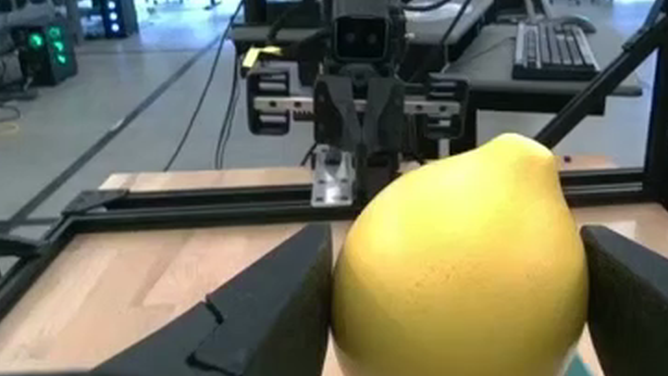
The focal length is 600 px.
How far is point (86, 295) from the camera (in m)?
0.592
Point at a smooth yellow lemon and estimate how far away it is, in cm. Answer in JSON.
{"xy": [461, 267], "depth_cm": 8.4}
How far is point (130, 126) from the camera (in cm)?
375.9
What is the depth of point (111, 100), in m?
4.268
